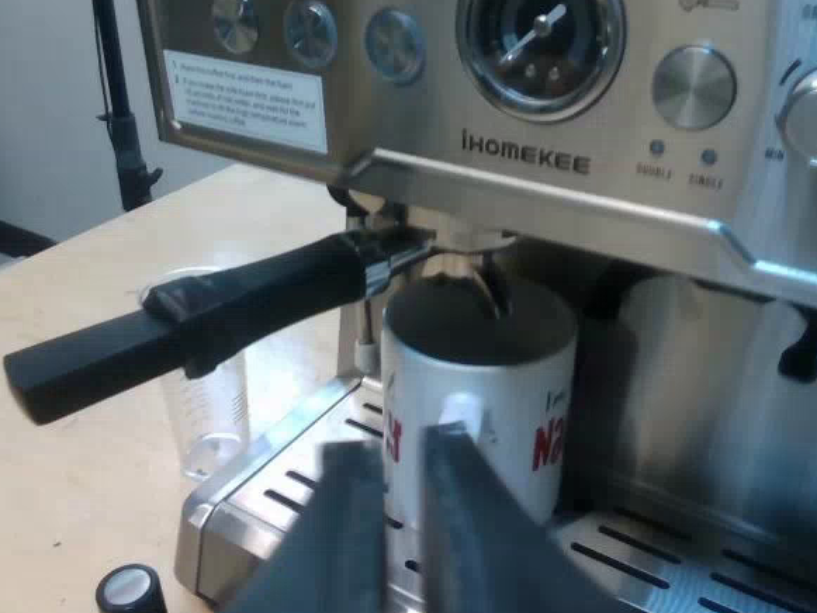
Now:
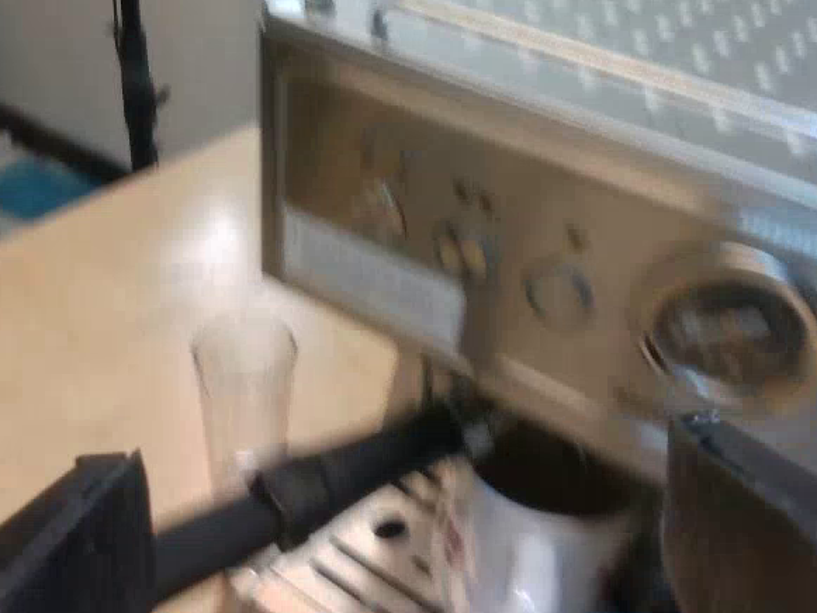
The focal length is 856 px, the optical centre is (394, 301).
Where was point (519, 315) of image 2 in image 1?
[375, 88]
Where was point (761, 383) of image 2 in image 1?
[580, 77]
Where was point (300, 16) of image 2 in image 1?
out of view
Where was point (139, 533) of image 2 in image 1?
on the gripper
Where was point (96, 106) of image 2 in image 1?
hidden
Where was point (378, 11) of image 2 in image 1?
out of view
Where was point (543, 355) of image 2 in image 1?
[403, 124]
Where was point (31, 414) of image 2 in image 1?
[15, 412]
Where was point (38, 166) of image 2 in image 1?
hidden
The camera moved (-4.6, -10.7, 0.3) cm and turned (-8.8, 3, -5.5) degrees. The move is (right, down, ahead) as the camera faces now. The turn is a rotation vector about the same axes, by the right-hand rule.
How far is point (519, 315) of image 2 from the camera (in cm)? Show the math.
Same point in image 1: (375, 88)
Lens distortion: small
Without the rotation = (375, 88) rotated by (8.8, -3, 5.5) degrees = (356, -62)
Parallax in y = -62 - 315 = -377 px
Pixels from centre = -62 - 301 = -363 px
Depth = (focal length × move down - pixels from centre × move ahead) / parallax = (856 × (-10.7) - (-363) × 0.3) / (-377) = (-9159.2 - (-108.9)) / (-377) = -9050.3 / (-377) = 24.0 cm
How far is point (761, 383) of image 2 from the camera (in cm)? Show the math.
Same point in image 1: (580, 77)
Lens distortion: small
Without the rotation = (580, 77) rotated by (8.8, -3, 5.5) degrees = (570, -49)
Parallax in y = -49 - 383 = -432 px
Pixels from centre = -49 - 301 = -350 px
Depth = (focal length × move down - pixels from centre × move ahead) / parallax = (856 × (-10.7) - (-350) × 0.3) / (-432) = (-9159.2 - (-105)) / (-432) = -9054.2 / (-432) = 21.0 cm
